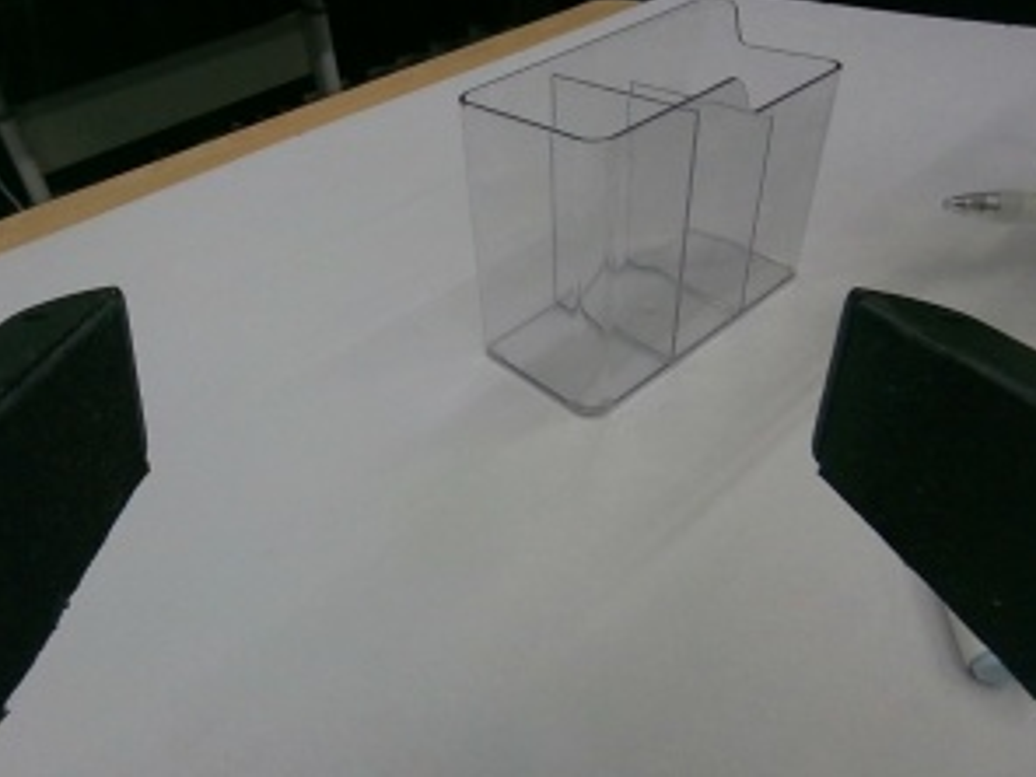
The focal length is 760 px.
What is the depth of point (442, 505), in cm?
24.5
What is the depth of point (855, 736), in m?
0.174
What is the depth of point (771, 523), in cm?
22.3
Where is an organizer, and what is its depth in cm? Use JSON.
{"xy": [645, 141], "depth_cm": 21.1}
